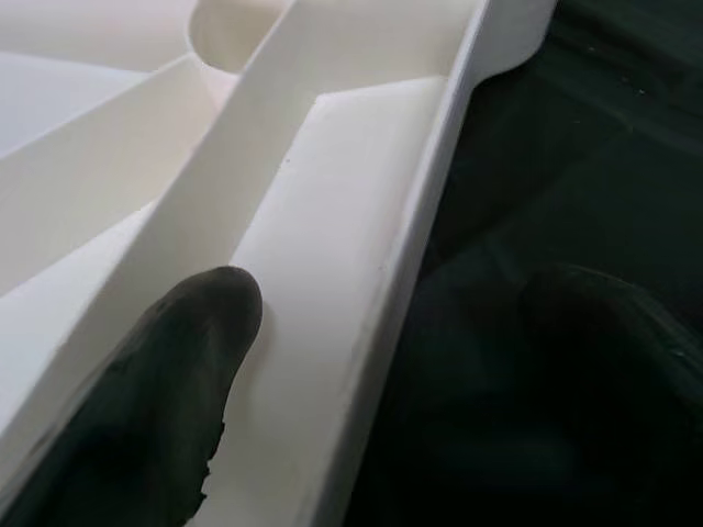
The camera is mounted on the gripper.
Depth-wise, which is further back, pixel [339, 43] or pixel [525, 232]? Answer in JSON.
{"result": "pixel [339, 43]"}

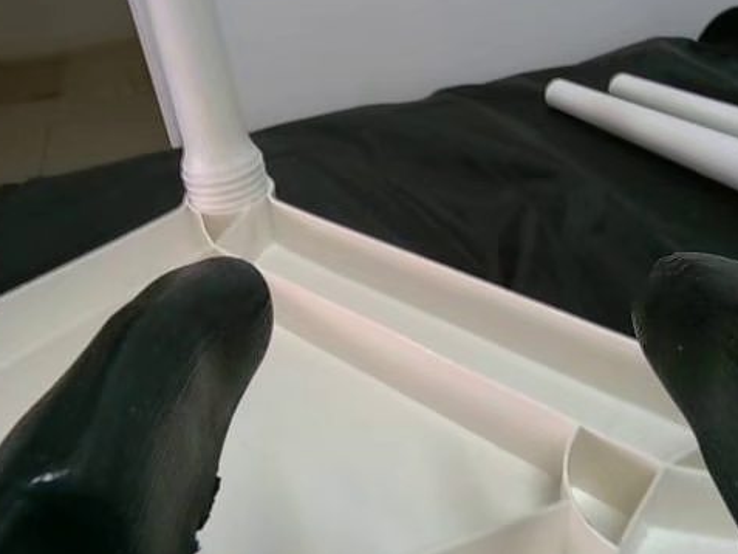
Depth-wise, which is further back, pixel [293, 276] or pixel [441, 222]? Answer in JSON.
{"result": "pixel [441, 222]"}

